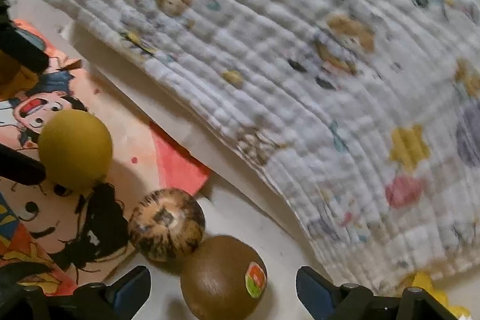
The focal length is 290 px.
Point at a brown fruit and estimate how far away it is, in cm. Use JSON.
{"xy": [223, 278], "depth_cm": 17.4}
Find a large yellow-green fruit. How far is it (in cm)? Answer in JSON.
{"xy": [75, 142], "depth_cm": 17.3}
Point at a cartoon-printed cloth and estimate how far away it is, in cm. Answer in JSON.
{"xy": [363, 66], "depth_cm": 15.1}
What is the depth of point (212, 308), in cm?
17.1
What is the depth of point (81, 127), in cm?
17.7
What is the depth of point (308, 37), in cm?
15.9
